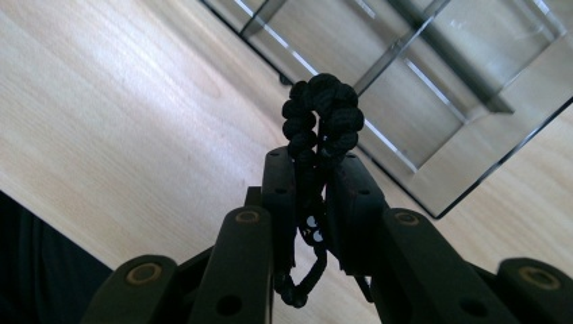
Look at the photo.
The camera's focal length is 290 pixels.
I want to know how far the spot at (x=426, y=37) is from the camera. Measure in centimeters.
15.3 centimeters.
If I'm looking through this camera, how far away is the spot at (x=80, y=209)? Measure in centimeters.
18.1 centimeters.
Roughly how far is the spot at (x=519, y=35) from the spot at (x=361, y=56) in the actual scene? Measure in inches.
3.2 inches.
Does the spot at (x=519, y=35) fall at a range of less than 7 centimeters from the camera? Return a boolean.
False
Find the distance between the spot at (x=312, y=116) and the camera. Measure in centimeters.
9.1 centimeters.
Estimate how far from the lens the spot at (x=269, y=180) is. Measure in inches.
3.2 inches.
